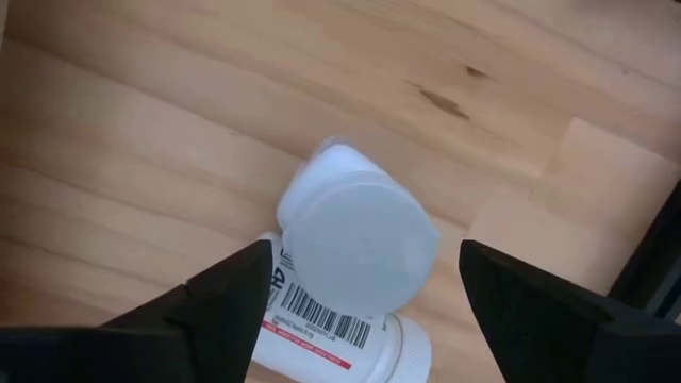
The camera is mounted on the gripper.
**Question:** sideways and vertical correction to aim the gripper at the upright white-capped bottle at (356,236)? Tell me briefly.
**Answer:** Slide 0.5 cm to the left and 1.0 cm up.

